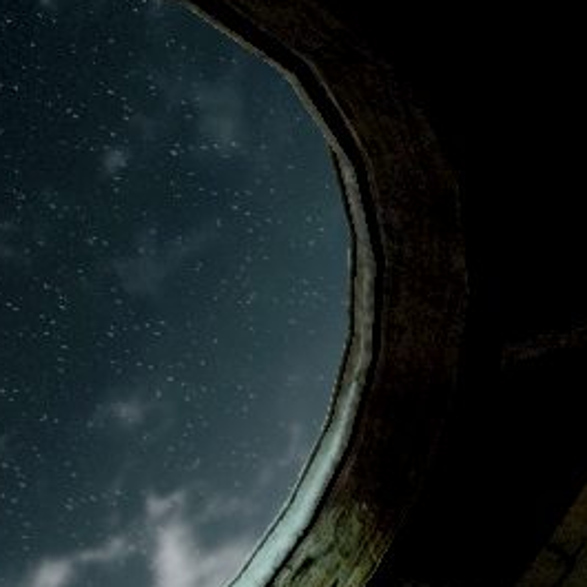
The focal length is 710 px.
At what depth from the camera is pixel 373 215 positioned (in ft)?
9.72

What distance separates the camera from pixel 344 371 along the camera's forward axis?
3584mm

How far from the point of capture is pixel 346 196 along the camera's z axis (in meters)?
3.14

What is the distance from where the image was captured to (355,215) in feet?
9.74

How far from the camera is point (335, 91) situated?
2.50m

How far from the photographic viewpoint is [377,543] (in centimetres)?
330

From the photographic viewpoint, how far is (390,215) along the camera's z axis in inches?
114
